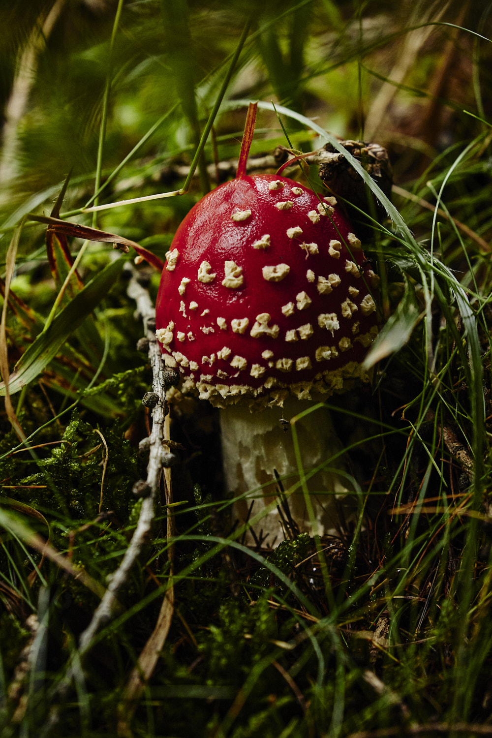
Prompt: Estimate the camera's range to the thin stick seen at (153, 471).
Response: approx. 14.6 centimeters

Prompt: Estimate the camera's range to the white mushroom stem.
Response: approx. 19.1 centimeters

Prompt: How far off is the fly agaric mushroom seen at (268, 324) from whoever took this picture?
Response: approx. 16.2 centimeters

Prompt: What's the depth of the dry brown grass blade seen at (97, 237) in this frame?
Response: approx. 17.9 centimeters

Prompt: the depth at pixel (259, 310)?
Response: approx. 16.2 centimeters

